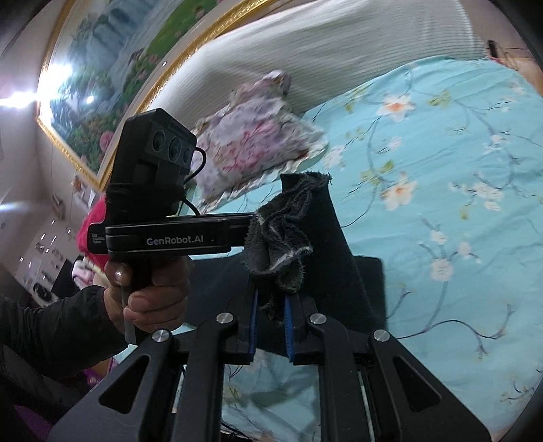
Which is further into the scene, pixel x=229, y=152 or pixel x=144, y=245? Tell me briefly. Of pixel x=229, y=152 and pixel x=144, y=245, the one with the larger depth is pixel x=229, y=152.
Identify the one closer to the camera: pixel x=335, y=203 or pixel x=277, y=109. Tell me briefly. Depth-wise, of pixel x=335, y=203 and pixel x=277, y=109, the nearer is pixel x=335, y=203.
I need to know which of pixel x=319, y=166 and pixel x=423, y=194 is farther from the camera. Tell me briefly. As for pixel x=319, y=166 and pixel x=423, y=194, the farther away is pixel x=319, y=166.
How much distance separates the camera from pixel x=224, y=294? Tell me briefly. The depth of pixel x=224, y=294 is 362 mm.
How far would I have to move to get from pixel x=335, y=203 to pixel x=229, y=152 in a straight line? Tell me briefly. Between pixel x=335, y=203 and pixel x=229, y=152, the distance is 330 mm.
